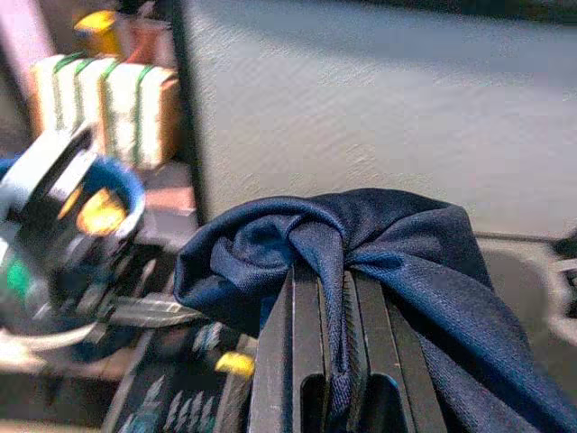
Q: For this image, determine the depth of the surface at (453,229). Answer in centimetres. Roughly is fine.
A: 11 cm.
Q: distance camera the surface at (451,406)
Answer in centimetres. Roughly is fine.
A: 7 cm.
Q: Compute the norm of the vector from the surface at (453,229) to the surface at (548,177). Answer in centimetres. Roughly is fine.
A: 45 cm.
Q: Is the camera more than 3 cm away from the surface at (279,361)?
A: Yes.
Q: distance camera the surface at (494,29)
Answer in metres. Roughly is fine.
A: 0.36 m.
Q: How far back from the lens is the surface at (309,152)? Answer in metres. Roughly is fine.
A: 0.47 m.
